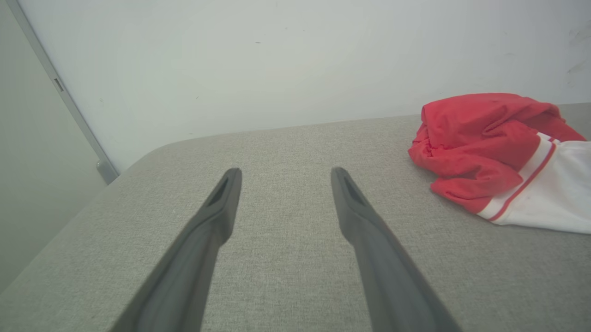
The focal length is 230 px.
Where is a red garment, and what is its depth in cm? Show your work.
Location: (477, 141)
Edges: (462, 95), (521, 183)
Apparent size = sqrt((521 - 462)^2 + (183 - 95)^2) = 106 px
Physical size ≈ 11.6 cm
Distance from the camera = focal length * physical size / apparent size = 230 * 11.6 / 106 = 25.2 cm
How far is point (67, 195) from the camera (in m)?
0.659
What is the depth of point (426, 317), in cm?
4.7
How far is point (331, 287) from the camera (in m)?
0.192
